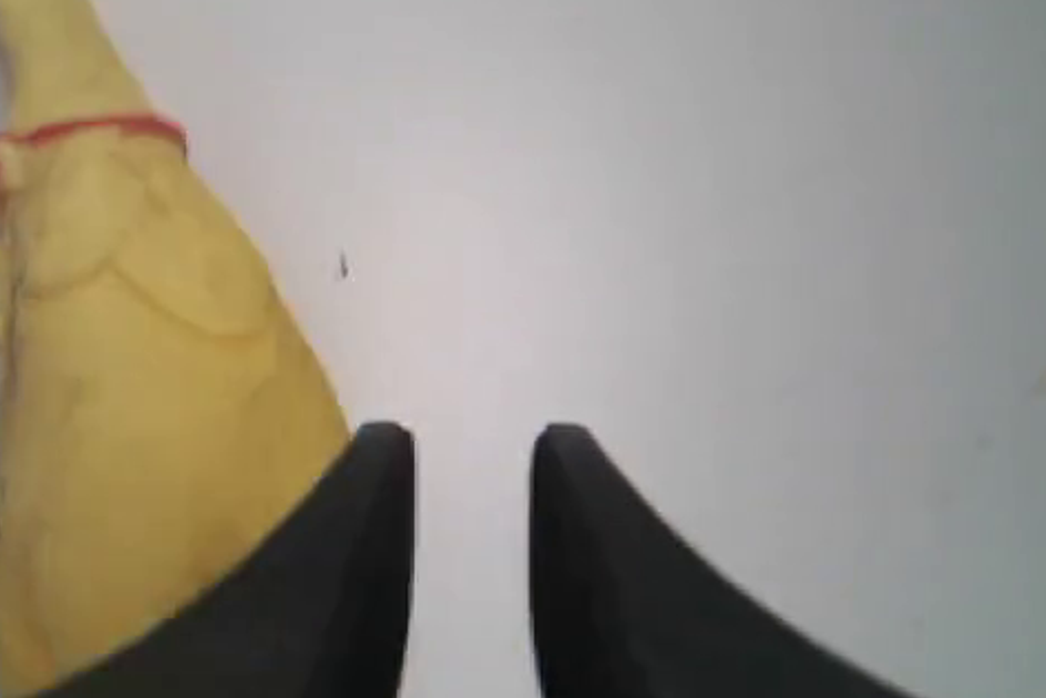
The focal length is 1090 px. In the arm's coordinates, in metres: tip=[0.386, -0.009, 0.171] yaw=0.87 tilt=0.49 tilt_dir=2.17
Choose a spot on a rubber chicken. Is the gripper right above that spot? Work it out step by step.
Rubber chicken: pixel (169, 419)
Going straight down, the gripper lands at: (357, 449)
Error right in the image ~ -0.044 m
Error up in the image ~ 0.012 m
Image right, in the arm's axes = (cos(yaw), sin(yaw)) = (cos(0.87), sin(0.87)) = (0.645, 0.764)
Image up, in the arm's axes = (-sin(yaw), cos(yaw)) = (-0.764, 0.645)
Move = error right * image right + error up * image up = -0.044 * (0.645, 0.764) + 0.012 * (-0.764, 0.645) = (-0.038, -0.026) m
New position = tip + move = (0.386, -0.009) + (-0.038, -0.026) = (0.348, -0.035) m
Length of the move = sqrt((-0.038)**2 + (-0.026)**2) = 0.046 m
Lined up (within 0.02 m)? 0.046 >= 0.02, so no
